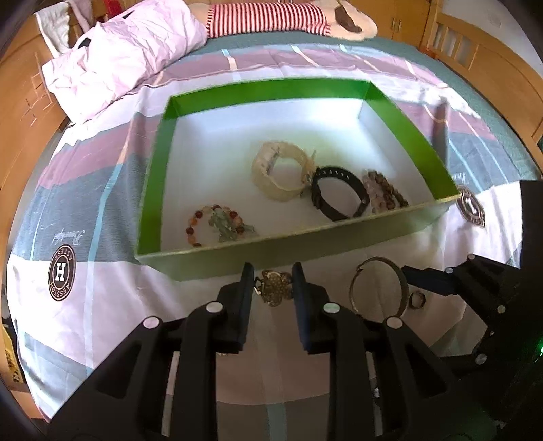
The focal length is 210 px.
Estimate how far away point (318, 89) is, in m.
0.239
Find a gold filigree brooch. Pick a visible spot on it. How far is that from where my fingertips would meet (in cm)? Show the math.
Where the fingertips would meet: pixel (270, 270), depth: about 13.1 cm
Gold filigree brooch: pixel (276, 287), depth: about 12.7 cm
Forward = object depth - fingertip depth = 12.7 - 13.1 = -0.4 cm
Right of the fingertips: about 0.3 cm
Down from the fingertips: about 1.1 cm
Straight-line distance = sqrt(forward^2 + right^2 + down^2) = sqrt((-0.4)^2 + 0.3^2 + 1.1^2) = 1.2 cm
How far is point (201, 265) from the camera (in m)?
0.142
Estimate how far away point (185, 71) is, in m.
0.415
